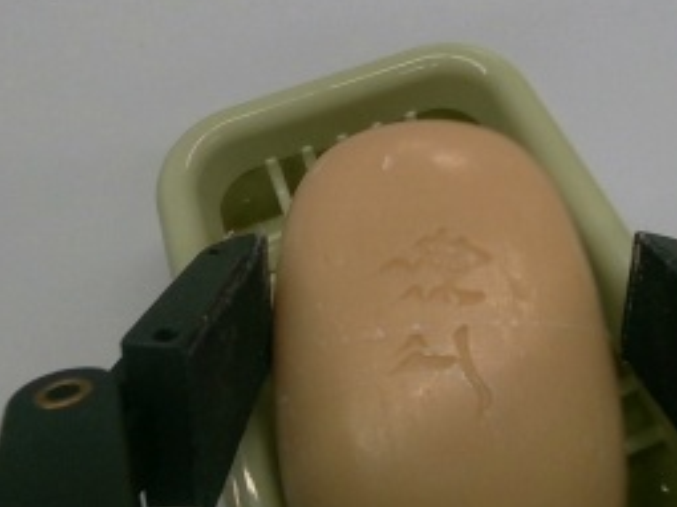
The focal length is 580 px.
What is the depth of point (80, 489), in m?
0.051
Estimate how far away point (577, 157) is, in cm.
12.0
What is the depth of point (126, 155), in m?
0.163
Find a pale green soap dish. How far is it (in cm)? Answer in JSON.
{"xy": [237, 163], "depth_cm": 13.0}
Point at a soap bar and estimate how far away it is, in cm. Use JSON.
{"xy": [452, 457], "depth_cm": 7.0}
